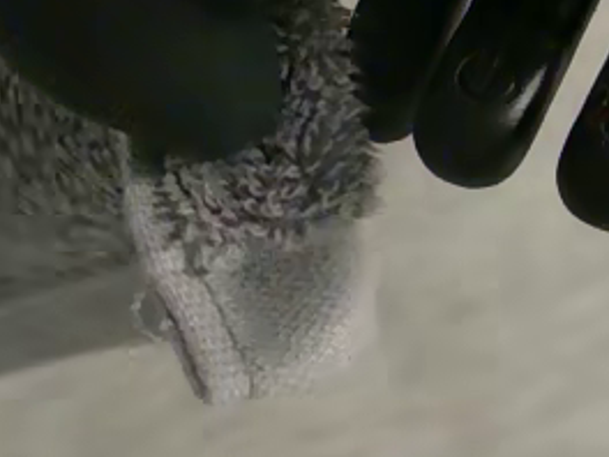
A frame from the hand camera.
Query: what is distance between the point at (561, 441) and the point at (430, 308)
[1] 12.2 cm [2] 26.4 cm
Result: [1]
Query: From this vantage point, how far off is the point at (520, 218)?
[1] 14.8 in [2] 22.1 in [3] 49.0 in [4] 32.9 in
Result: [2]
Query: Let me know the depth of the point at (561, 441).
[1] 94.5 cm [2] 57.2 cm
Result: [2]
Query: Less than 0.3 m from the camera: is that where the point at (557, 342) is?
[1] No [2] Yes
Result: [1]
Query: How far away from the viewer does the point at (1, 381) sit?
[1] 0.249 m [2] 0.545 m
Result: [2]
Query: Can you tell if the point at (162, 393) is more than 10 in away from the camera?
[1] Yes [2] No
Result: [1]
